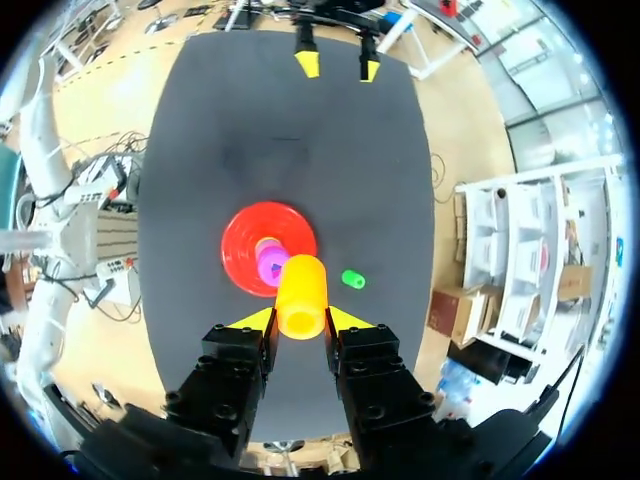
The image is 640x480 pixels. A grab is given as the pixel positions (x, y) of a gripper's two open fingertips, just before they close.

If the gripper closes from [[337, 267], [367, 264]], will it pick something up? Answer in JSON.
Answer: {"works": false, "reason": "slips"}

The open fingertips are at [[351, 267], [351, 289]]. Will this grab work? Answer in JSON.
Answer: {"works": true}

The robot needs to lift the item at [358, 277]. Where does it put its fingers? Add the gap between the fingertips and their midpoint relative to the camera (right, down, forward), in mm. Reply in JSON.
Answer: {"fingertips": [[346, 289], [357, 267]], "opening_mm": 47, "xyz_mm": [85, 87, 400]}

